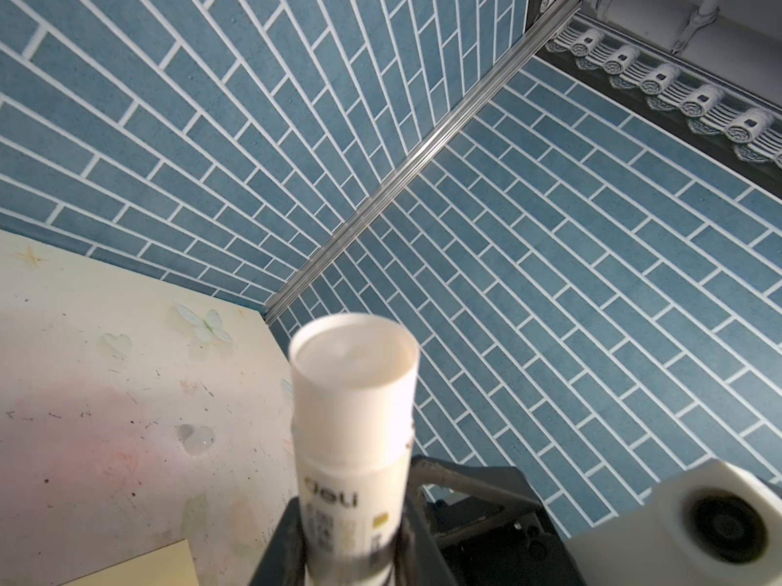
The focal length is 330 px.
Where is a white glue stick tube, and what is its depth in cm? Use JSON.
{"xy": [361, 474], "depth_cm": 6.1}
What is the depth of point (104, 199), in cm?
45.8
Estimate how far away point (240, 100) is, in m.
0.465
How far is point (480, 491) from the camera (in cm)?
14.5
